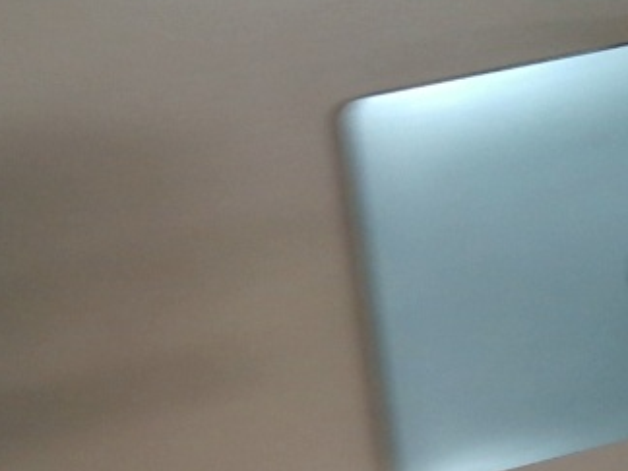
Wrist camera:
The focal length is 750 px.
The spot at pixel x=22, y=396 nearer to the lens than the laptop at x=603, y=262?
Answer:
yes
